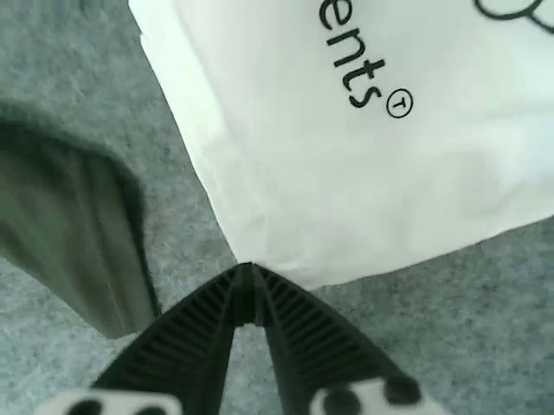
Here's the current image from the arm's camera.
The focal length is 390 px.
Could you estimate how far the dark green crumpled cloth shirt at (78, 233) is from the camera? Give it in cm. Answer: 17.7 cm
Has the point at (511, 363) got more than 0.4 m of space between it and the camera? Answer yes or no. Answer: no
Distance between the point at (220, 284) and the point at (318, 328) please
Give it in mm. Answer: 35 mm
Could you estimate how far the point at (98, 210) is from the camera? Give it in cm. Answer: 17.6 cm
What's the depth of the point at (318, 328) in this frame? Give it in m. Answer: 0.100 m
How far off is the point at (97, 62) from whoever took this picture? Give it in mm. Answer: 180 mm
